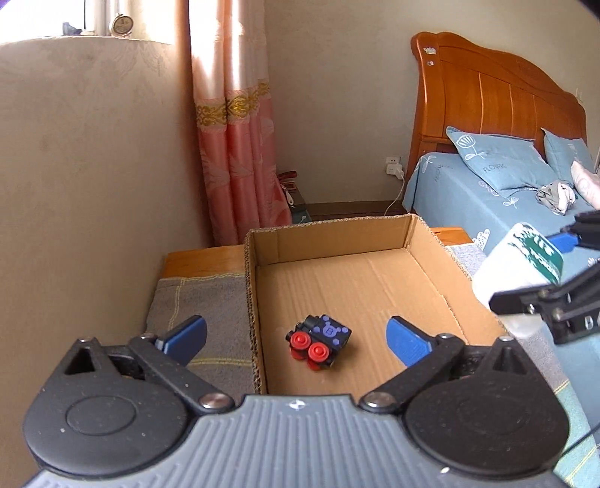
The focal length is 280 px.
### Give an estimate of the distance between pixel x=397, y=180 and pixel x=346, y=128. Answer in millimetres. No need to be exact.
Roughly 428 millimeters.

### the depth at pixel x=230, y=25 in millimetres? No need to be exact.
Roughly 419 millimeters.

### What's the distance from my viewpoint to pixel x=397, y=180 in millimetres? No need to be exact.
Roughly 1452 millimeters.

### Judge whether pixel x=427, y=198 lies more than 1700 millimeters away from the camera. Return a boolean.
False

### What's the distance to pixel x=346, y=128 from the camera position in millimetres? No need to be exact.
Roughly 1256 millimeters.

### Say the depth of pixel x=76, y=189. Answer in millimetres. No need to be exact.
Roughly 197 millimeters.

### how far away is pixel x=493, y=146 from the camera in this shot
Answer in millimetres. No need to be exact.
Roughly 1019 millimeters.

